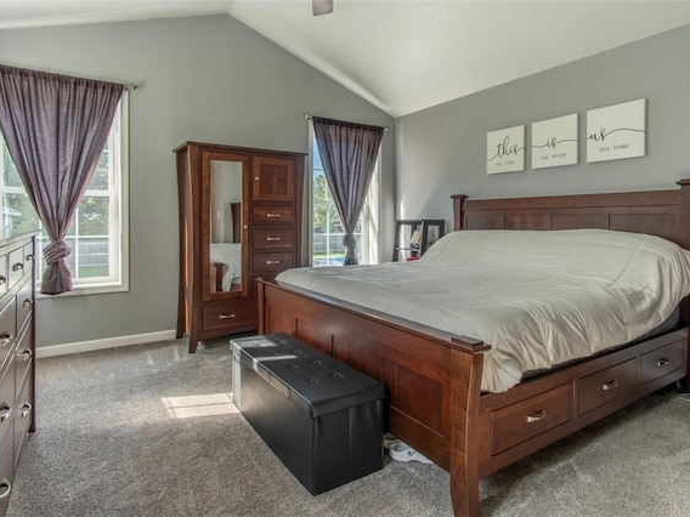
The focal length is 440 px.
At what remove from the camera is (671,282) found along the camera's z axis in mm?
2409

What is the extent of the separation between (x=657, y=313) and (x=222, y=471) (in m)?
2.31

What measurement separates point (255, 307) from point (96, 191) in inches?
64.1

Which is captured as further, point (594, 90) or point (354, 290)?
point (594, 90)

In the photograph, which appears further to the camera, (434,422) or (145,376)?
(145,376)

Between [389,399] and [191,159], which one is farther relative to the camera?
[191,159]

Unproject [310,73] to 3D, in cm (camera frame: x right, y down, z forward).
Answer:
(-36, -194, 458)

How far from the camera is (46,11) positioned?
3.11 m

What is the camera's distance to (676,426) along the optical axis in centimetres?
228

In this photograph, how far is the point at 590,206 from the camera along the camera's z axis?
3.17 m

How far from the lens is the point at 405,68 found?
4.17m

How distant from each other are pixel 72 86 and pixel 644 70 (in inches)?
163

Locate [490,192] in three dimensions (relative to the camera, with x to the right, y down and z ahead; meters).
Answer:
(1.34, -0.61, 4.02)

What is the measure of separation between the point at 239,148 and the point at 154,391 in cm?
200

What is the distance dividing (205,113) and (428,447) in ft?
11.4

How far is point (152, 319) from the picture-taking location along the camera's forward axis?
391 centimetres

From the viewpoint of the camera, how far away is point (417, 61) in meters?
3.98

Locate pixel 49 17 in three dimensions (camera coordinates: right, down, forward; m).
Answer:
(-2.16, -1.76, 3.23)

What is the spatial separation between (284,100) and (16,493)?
376 cm

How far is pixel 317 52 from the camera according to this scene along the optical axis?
4341 mm

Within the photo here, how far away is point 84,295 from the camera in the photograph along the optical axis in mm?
3628

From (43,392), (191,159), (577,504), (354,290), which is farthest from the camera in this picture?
(191,159)

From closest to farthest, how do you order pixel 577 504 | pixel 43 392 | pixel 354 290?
pixel 577 504 → pixel 354 290 → pixel 43 392
